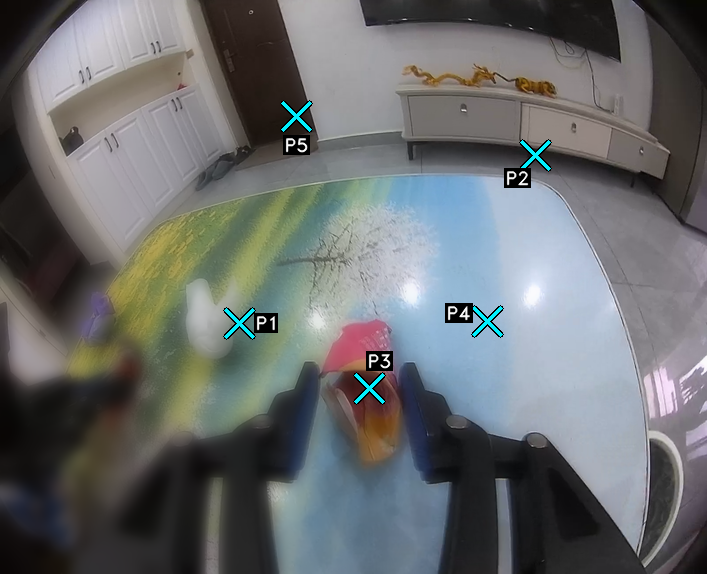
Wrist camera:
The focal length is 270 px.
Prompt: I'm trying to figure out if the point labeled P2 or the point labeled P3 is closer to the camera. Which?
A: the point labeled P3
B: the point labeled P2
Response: A

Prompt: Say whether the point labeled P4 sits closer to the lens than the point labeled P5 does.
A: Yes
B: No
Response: A

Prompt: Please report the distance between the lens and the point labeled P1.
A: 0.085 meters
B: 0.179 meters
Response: B

